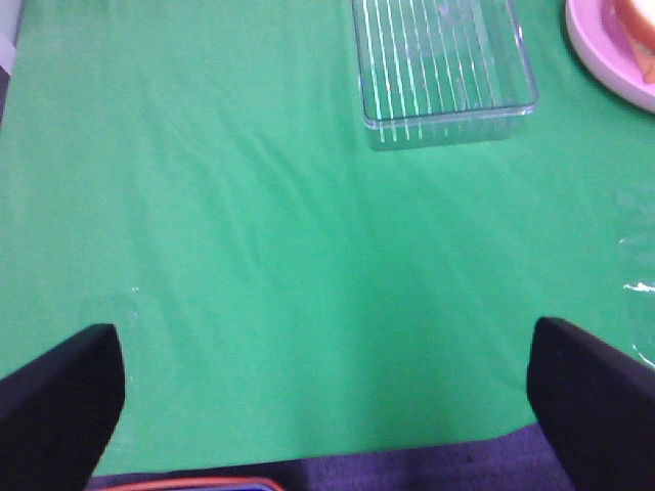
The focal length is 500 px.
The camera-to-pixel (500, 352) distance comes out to 14.2 inches.
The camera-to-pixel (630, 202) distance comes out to 15.8 inches.
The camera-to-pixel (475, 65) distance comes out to 18.0 inches.
